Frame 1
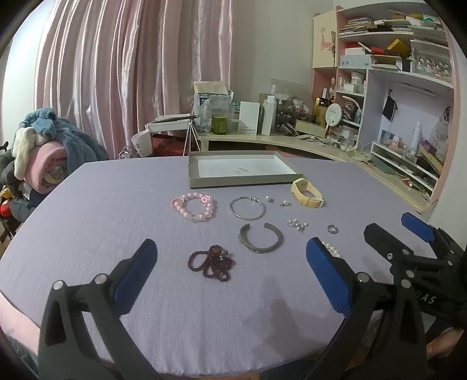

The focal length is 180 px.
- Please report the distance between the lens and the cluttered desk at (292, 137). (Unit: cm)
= 104.5
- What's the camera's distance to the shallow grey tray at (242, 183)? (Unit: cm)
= 42.5
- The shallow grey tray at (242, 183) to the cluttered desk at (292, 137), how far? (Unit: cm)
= 77.7
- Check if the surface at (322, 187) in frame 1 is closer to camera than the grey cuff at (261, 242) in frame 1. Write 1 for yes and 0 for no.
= 0
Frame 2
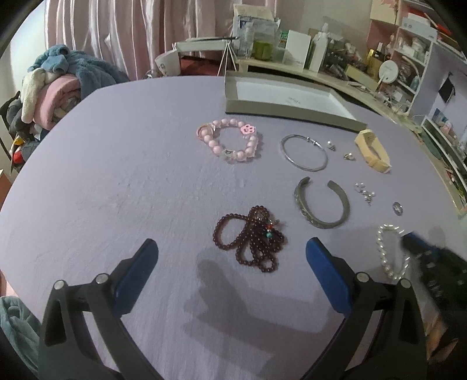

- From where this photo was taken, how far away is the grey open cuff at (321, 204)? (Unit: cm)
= 18.1
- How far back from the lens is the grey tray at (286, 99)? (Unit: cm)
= 34.2
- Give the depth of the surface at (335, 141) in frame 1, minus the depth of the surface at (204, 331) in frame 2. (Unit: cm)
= 89.6
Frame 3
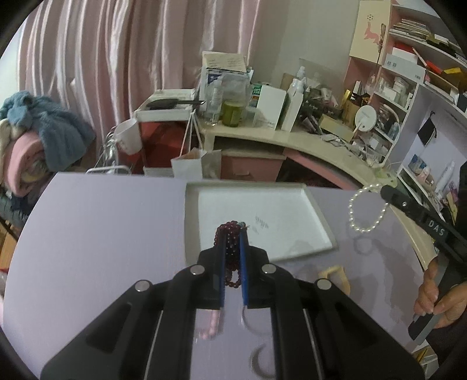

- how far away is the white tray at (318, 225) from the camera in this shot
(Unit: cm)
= 37.9
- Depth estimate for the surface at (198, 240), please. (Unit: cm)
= 31.1
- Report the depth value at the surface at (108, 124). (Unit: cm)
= 81.8
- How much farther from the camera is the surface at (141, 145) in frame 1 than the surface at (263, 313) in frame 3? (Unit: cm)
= 48.3
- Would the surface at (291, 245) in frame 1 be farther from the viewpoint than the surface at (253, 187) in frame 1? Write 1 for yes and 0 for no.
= 0
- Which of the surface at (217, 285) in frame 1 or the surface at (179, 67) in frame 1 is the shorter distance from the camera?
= surface at (217, 285) in frame 1
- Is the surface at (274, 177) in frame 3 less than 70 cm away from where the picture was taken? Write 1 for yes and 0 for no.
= 0
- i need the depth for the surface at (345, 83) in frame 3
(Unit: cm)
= 90.1
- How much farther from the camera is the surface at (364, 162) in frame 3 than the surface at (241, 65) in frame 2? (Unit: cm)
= 14.9
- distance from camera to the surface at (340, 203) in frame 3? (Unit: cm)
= 45.5
